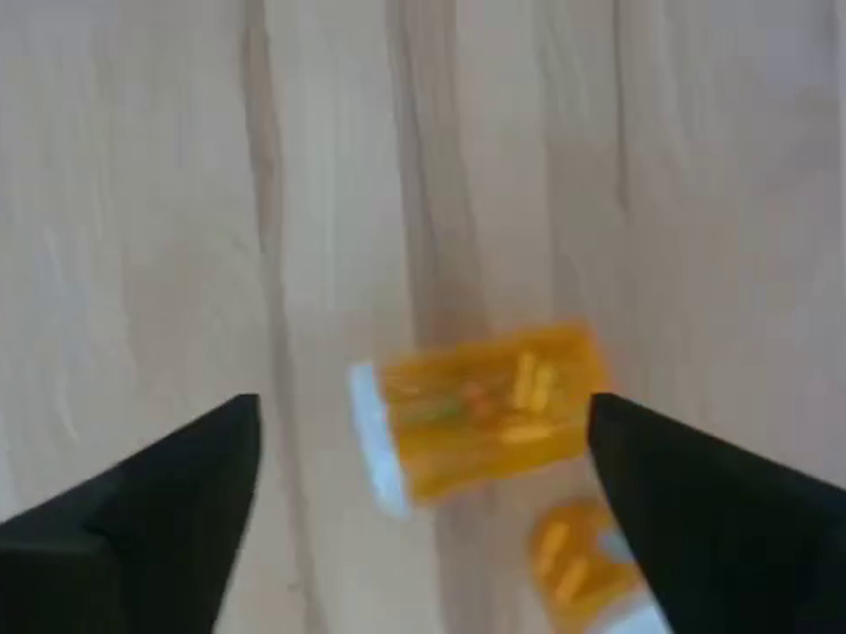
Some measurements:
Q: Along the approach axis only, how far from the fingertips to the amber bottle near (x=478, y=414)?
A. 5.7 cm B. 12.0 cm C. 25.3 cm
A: A. 5.7 cm
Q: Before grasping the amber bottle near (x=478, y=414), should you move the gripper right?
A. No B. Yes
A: B. Yes
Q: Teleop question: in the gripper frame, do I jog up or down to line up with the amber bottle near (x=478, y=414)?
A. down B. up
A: A. down
